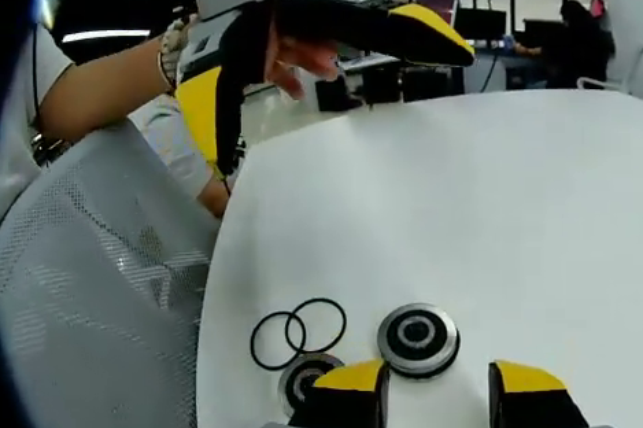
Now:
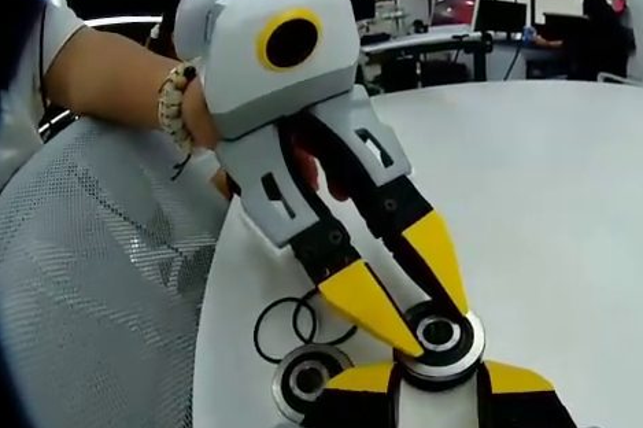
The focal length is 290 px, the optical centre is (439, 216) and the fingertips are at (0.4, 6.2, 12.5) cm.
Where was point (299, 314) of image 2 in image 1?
[290, 326]
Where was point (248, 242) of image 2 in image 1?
[240, 258]
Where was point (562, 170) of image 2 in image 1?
[538, 181]
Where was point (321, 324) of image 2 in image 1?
[310, 333]
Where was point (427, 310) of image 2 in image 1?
[409, 312]
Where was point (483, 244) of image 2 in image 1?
[462, 250]
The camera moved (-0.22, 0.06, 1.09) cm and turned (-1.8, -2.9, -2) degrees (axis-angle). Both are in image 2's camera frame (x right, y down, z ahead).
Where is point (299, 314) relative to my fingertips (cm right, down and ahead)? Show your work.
Match in image 1: (290, 326)
Lens distortion: too large to triangulate
Depth ≈ 15.1 cm
Right of the camera ≈ -8.3 cm
Down from the camera ≈ 5.8 cm
From the fingertips = (right, down, depth) − fingertips = (-8.3, 5.8, 15.1) − (0.4, 6.2, 12.5) = (-8.7, -0.4, 2.6) cm
Between the fingers? no
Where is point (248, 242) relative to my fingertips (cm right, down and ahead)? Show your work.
Match in image 1: (240, 258)
Lens distortion: too large to triangulate
Depth ≈ 20.1 cm
Right of the camera ≈ -15.7 cm
Down from the camera ≈ 2.1 cm
From the fingertips = (right, down, depth) − fingertips = (-15.7, 2.1, 20.1) − (0.4, 6.2, 12.5) = (-16.1, -4.1, 7.6) cm
Between the fingers? no
